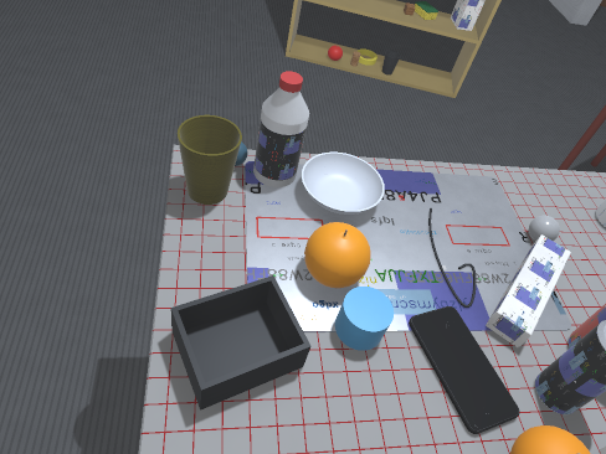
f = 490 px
Q: Depth estimate for the bottle at <281, 133>, please. [centimeters] A rough figure will do.
A: About 66 cm.
Q: how far away is the bottle at <281, 133> from the box at <528, 292>
[centimeters] A rough figure will do.
A: Looks like 39 cm.
Q: I wonder if the bowl at <342, 182> is further away from the camera than the point at <404, 11>. Reply YES or NO.
A: NO
Q: When you look at this picture and think about how far things are from the camera, which would you say is nearer, the point at <384, 127> or the point at <308, 179>?
A: The point at <308, 179> is nearer the lens.
Q: Would you say the point at <283, 120> is behind the point at <518, 73>, depth-wise, from the camera's view? Reply YES or NO.
A: NO
Q: Distance of the box at <528, 292> from the lens? [centimeters] A rough figure will do.
A: The depth is 65 cm.
